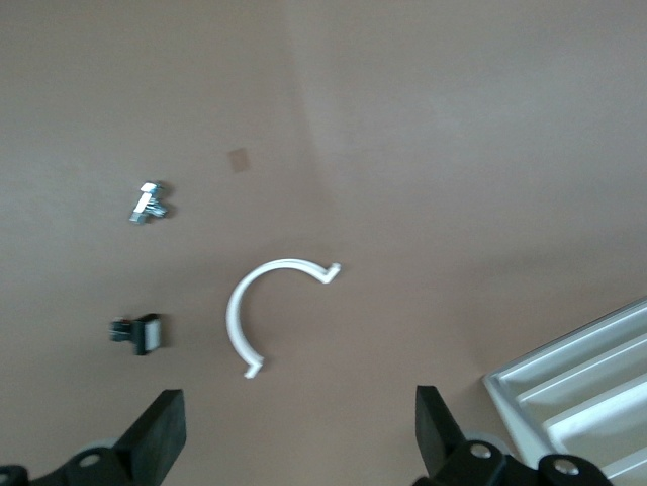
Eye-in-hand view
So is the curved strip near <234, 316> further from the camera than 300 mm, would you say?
Yes
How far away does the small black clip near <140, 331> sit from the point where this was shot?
Roughly 518 mm
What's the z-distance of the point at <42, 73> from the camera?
Roughly 499 mm
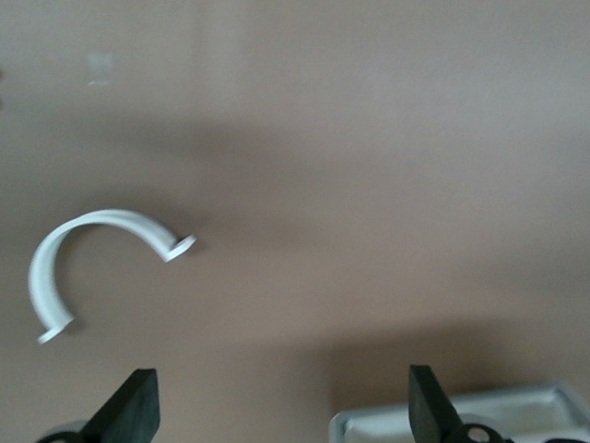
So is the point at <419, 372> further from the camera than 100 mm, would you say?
Yes
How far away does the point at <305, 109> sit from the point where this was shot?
Roughly 420 mm
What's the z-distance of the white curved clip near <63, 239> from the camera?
Roughly 463 mm
